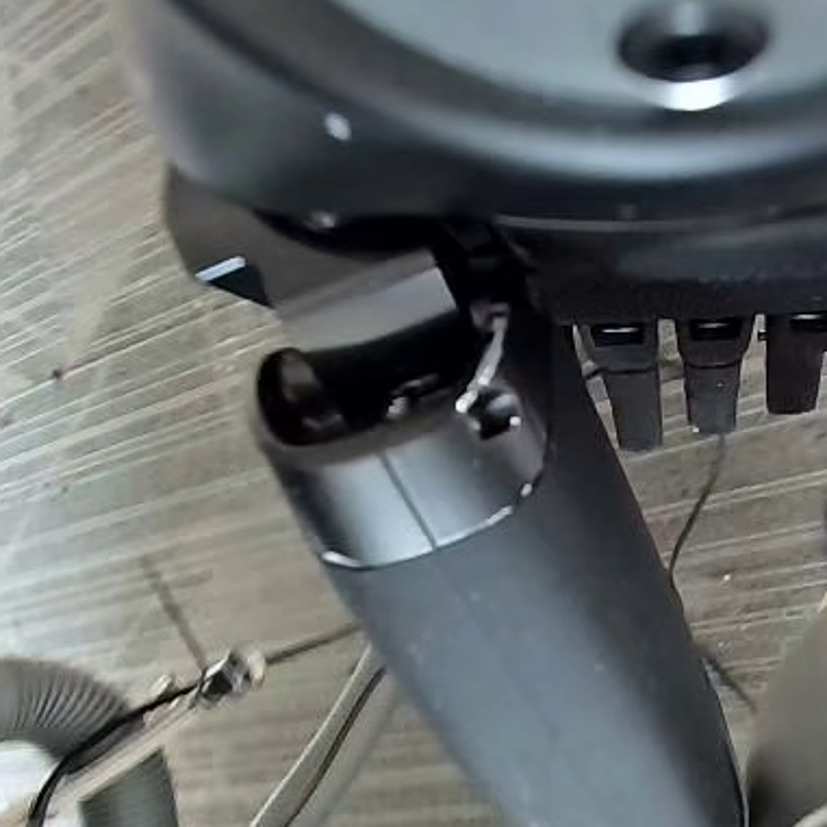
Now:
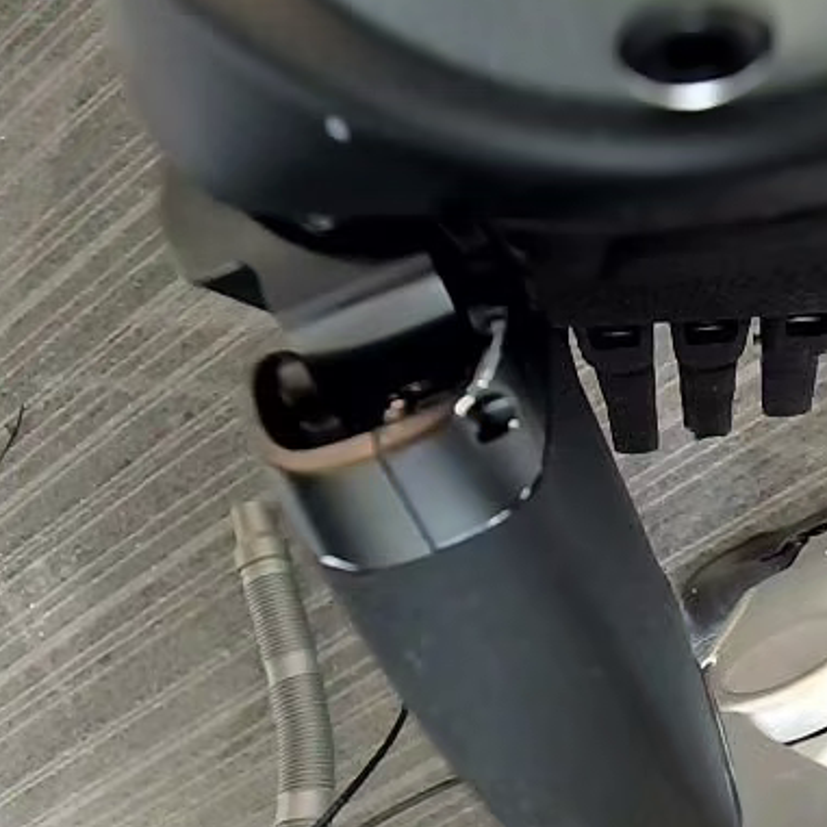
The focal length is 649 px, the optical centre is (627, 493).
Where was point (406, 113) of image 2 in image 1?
on the gripper
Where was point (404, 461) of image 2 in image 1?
moved
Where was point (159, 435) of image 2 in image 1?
hidden
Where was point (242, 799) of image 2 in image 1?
hidden
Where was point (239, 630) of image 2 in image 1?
hidden
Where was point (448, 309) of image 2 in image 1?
on the gripper
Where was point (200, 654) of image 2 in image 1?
hidden
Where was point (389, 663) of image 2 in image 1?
on the gripper
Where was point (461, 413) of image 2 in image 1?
moved
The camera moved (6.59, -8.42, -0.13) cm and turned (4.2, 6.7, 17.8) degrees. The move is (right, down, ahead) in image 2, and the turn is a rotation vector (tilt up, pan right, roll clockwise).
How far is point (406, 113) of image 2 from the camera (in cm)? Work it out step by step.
Match in image 1: it moves with the camera, so can't triangulate
Depth by eye ≈ 5.0 cm
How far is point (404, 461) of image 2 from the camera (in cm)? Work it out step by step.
Match in image 1: it moved, so can't triangulate
Depth by eye ≈ 7.0 cm
